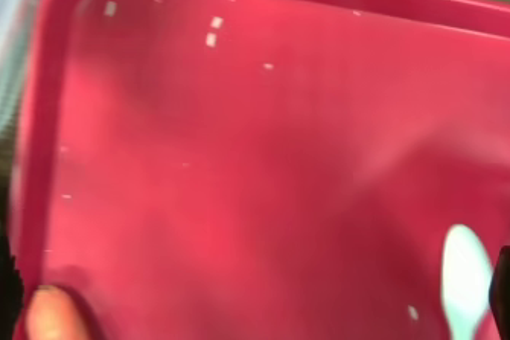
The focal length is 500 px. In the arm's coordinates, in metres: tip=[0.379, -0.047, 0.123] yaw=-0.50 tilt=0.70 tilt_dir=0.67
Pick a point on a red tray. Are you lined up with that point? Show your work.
Red tray: at (291, 110)
Spot straight below the gripper: (159, 223)
Error right in the image ~ 0.064 m
Error up in the image ~ 0.054 m
Image right, in the arm's axes = (cos(yaw), sin(yaw)) = (cos(-0.50), sin(-0.50)) = (0.878, -0.479)
Image up, in the arm's axes = (-sin(yaw), cos(yaw)) = (0.479, 0.878)
Move = error right * image right + error up * image up = 0.064 * (0.878, -0.479) + 0.054 * (0.479, 0.878) = (0.082, 0.017) m
Goal = tip + move = (0.379, -0.047) + (0.082, 0.017) = (0.461, -0.030) m
Length of the move = sqrt(0.082**2 + 0.017**2) = 0.084 m
Lined up (within 0.02 m)? 0.084 >= 0.02, so no
